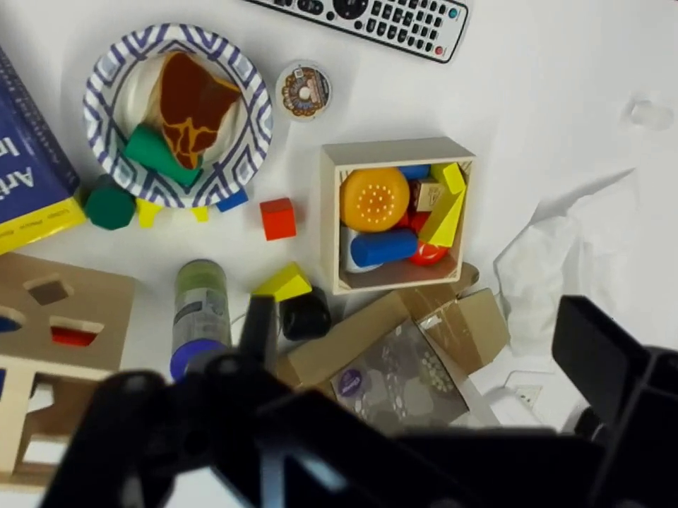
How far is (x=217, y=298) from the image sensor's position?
470mm

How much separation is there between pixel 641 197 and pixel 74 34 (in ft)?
2.025

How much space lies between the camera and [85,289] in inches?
18.36

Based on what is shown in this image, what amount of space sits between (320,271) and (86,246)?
0.781 ft

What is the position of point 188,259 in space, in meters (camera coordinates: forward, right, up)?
(0.522, -0.153, -0.006)

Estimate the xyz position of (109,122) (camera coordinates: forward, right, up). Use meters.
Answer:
(0.421, -0.190, 0.109)

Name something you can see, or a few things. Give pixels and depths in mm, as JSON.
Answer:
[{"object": "desk", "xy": [538, 85], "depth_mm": 525}, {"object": "red cube", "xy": [277, 219], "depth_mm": 494}, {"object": "toy-filled tray", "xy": [397, 152], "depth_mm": 483}, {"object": "patterned bowl", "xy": [253, 133], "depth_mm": 453}, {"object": "wooden box", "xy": [17, 396], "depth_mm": 396}]

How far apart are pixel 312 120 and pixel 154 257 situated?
0.682 feet

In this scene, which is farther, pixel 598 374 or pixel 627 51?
pixel 627 51

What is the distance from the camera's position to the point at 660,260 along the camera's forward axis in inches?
26.99

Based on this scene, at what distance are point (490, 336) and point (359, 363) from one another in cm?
17.5

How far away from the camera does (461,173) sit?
1.600ft

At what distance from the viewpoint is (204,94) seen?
0.427 metres

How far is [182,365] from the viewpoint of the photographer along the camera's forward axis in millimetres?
412

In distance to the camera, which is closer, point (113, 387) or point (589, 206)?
point (113, 387)

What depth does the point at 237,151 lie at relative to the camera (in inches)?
18.40

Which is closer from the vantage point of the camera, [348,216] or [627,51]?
[348,216]

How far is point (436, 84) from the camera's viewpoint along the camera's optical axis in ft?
1.638
